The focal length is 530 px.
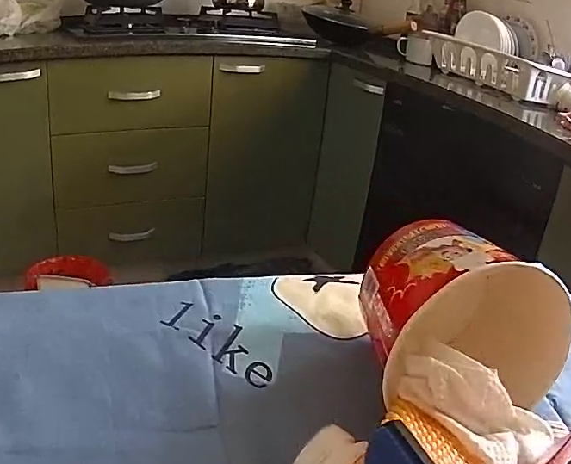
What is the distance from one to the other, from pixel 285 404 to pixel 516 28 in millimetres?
1641

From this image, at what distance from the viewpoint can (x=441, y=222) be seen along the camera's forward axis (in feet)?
1.19

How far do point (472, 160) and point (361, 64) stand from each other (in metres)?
0.48

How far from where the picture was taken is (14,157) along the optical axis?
1.28 meters

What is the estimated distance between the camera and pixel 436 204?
1.31m

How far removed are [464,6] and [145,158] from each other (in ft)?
3.98

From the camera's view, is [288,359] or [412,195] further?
[412,195]

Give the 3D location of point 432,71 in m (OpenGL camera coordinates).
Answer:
(0.450, 0.465, -1.473)

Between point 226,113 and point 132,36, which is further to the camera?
point 226,113

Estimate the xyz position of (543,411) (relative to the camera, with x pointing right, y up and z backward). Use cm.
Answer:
(20.9, -12.7, -36.1)

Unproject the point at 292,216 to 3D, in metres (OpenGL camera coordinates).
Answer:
(0.024, 0.052, -1.803)

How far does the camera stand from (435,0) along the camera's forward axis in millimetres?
1721

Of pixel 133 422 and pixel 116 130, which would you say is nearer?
pixel 133 422

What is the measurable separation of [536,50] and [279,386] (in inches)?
61.96

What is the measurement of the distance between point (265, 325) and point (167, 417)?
0.10 meters

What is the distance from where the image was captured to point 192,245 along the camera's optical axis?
166.5cm

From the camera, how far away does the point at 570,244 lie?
0.96 m

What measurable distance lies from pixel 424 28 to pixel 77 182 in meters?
1.24

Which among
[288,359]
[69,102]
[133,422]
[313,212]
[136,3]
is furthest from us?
[313,212]

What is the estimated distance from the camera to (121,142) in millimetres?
1410

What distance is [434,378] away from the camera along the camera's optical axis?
0.869 feet

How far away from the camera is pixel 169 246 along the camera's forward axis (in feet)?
5.33

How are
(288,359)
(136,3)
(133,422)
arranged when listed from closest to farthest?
1. (133,422)
2. (288,359)
3. (136,3)
